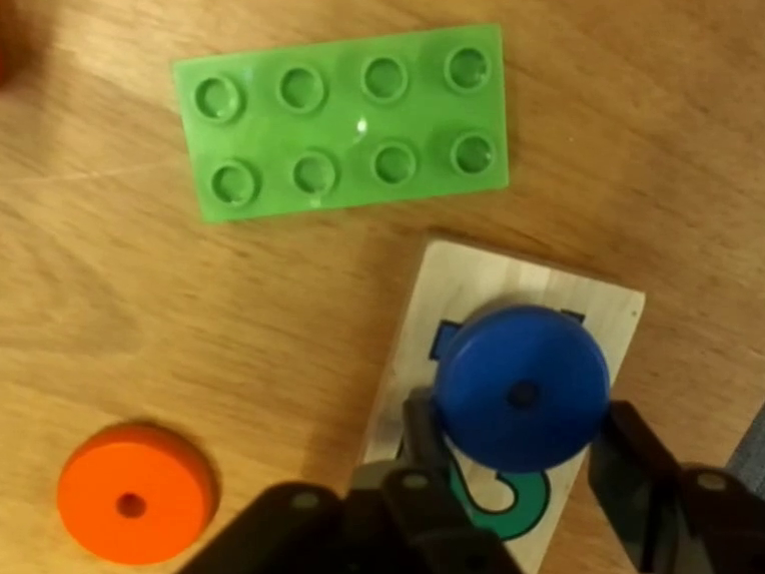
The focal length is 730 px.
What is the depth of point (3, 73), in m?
0.158
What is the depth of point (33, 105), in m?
0.160
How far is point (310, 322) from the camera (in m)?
0.182
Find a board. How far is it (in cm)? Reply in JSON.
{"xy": [476, 280], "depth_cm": 16.4}
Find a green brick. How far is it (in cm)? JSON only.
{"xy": [350, 123], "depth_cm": 14.6}
